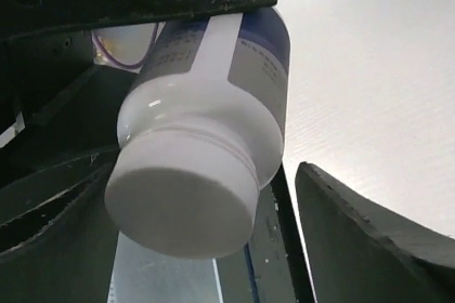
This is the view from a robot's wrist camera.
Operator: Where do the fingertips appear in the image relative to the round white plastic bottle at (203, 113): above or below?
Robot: below
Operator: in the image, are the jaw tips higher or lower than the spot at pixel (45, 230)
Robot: higher
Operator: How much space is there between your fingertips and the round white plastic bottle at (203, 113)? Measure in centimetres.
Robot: 4.5
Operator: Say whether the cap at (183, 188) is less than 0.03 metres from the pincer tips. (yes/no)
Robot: no
